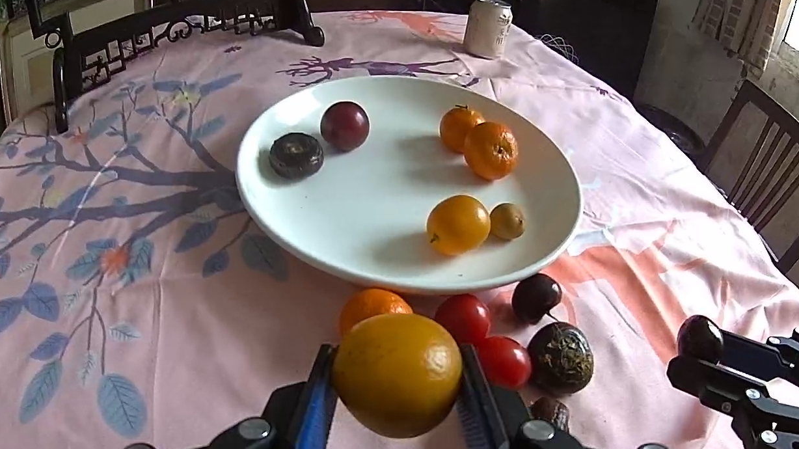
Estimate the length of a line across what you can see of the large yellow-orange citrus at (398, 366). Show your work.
Physical size: about 3.5 cm
Edges: (378, 434), (415, 313)
Size in the image = sqrt((415 - 378)^2 + (434 - 313)^2) = 127 px
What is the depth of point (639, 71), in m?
1.309
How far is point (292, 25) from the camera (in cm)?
53.1
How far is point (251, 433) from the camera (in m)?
0.072
